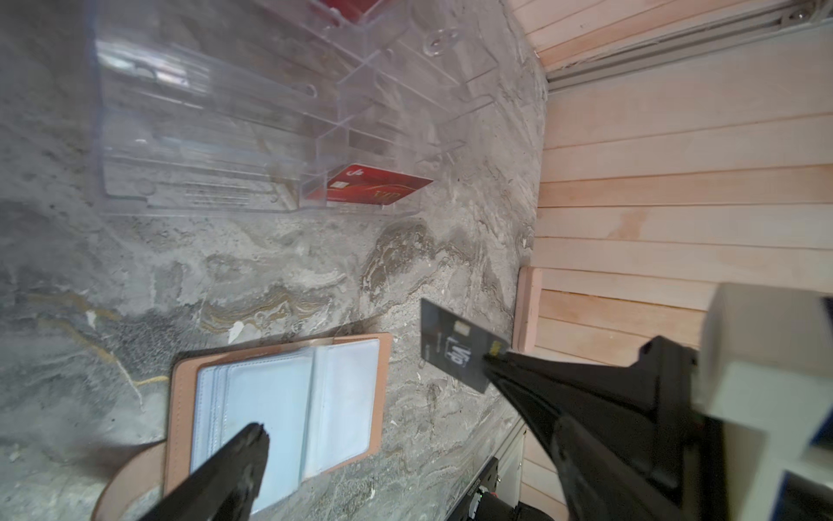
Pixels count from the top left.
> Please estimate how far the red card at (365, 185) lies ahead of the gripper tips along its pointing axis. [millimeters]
Around 149 millimeters forward.
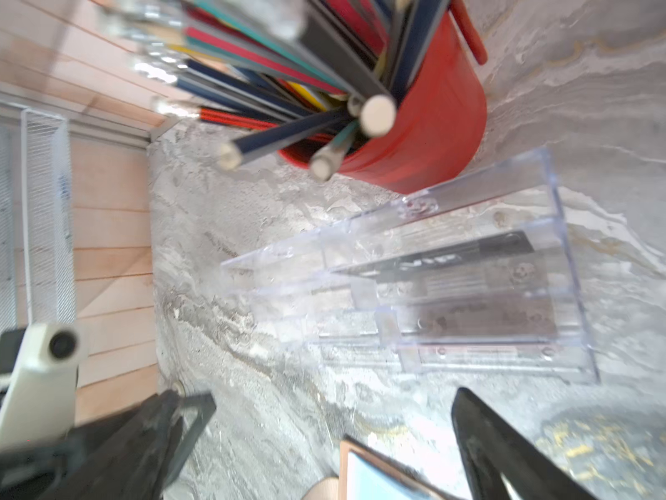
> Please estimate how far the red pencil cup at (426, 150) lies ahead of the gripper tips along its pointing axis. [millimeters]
Around 87 millimeters forward.
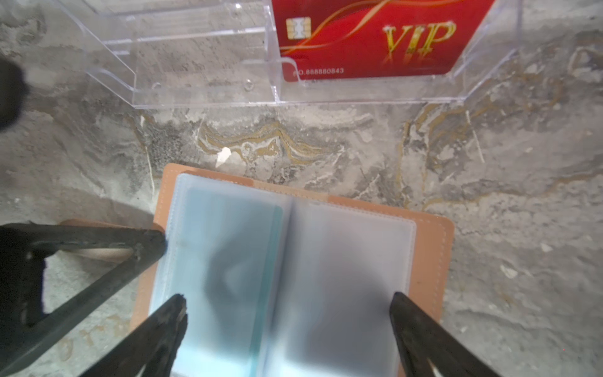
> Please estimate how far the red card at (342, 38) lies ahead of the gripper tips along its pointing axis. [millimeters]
Around 54 millimeters forward.
